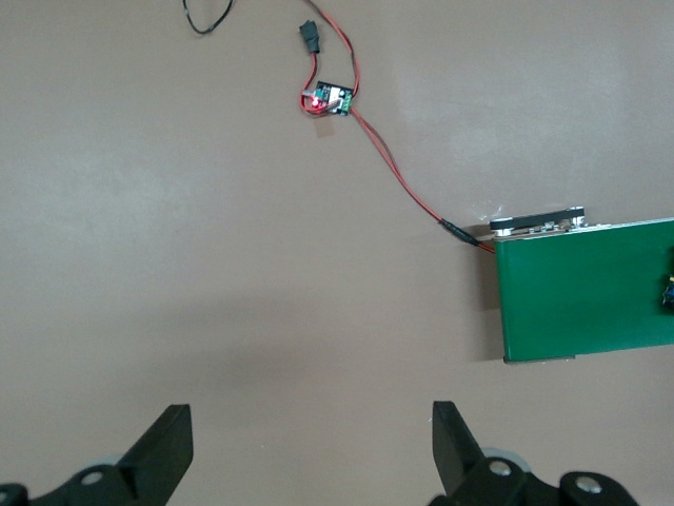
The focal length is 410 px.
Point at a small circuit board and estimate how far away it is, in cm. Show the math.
Location: (329, 94)
Edge pixels: (314, 94), (349, 103)
Size in pixels = √((349 - 314)² + (103 - 94)²) = 36 px
Actual size ≈ 4.8 cm
Distance = focal length · actual size / size in pixels = 410 · 4.8 / 36 = 54.7 cm
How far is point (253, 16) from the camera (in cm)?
53.3
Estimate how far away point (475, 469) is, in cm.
10.7
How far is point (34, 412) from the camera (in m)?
0.62
